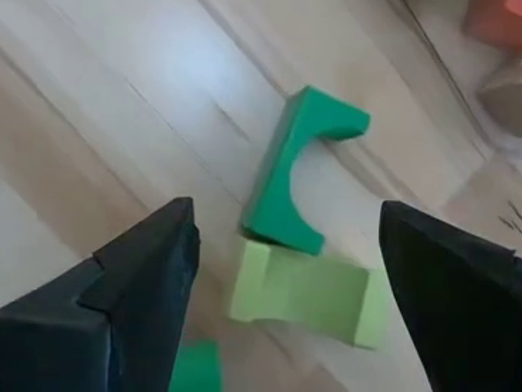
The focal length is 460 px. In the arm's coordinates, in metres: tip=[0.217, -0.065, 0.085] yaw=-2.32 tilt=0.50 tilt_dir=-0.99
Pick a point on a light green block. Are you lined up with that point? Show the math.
Light green block: pixel (305, 293)
Spot straight below the gripper: (257, 211)
Offset right in the picture: about 0.019 m
Offset up in the picture: about -0.030 m
Picture right, in the arm's axes = (cos(yaw), sin(yaw)) = (cos(-2.32), sin(-2.32)) = (-0.681, -0.732)
Picture up, in the arm's axes = (-sin(yaw), cos(yaw)) = (0.732, -0.681)
Move = offset right * picture right + offset up * picture up = 0.019 * (-0.681, -0.732) + (-0.030) * (0.732, -0.681) = (-0.035, 0.007) m
New position = tip + move = (0.217, -0.065) + (-0.035, 0.007) = (0.182, -0.058) m
Distance to move = sqrt((-0.035)^2 + 0.007^2) = 0.036 m
Lined up (within 0.02 m)? 0.036 >= 0.02, so no
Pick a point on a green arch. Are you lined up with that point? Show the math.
Green arch: pixel (278, 182)
Spot straight below the gripper: (257, 211)
Offset right in the picture: about 0.007 m
Offset up in the picture: about 0.011 m
Picture right, in the arm's axes = (cos(yaw), sin(yaw)) = (cos(-2.32), sin(-2.32)) = (-0.681, -0.732)
Picture up, in the arm's axes = (-sin(yaw), cos(yaw)) = (0.732, -0.681)
Move = offset right * picture right + offset up * picture up = 0.007 * (-0.681, -0.732) + 0.011 * (0.732, -0.681) = (0.003, -0.013) m
New position = tip + move = (0.217, -0.065) + (0.003, -0.013) = (0.220, -0.078) m
Distance to move = sqrt(0.003^2 + (-0.013)^2) = 0.013 m
Lined up (within 0.02 m)? 0.013 < 0.02, so yes
